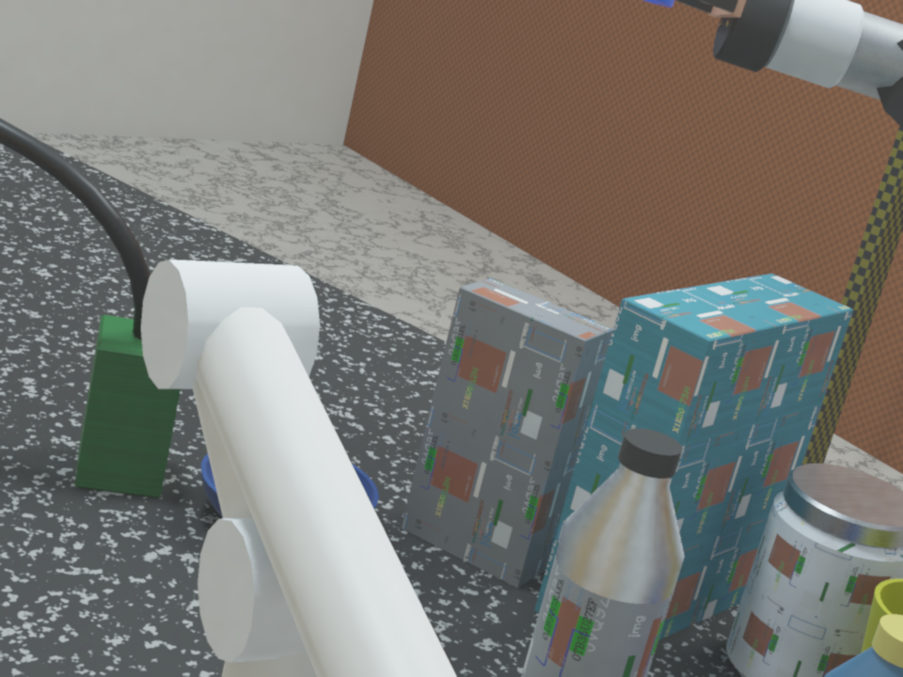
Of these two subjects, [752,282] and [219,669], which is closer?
[219,669]

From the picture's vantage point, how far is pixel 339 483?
1.986 feet

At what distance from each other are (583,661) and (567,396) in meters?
0.210

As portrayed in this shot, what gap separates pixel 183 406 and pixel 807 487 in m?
0.459

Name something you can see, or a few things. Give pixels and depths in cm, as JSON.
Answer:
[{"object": "bottle", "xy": [613, 570], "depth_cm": 81.7}]

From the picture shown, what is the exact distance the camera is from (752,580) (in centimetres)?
99.9

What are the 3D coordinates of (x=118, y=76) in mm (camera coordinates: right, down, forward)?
(-932, -734, 4615)

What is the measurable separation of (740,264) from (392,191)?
1.251 m

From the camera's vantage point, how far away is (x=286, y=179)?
467.4cm

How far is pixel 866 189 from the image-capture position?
3.651 m

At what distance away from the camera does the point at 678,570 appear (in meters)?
0.835

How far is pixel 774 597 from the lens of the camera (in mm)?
976

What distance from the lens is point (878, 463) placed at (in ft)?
11.941

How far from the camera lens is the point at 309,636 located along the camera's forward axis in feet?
1.839

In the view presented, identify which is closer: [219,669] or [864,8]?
[219,669]

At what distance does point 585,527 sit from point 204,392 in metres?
0.236

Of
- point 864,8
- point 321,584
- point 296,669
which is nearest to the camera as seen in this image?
point 321,584

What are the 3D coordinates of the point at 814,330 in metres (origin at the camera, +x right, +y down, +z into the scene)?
(0.223, -0.005, 1.012)
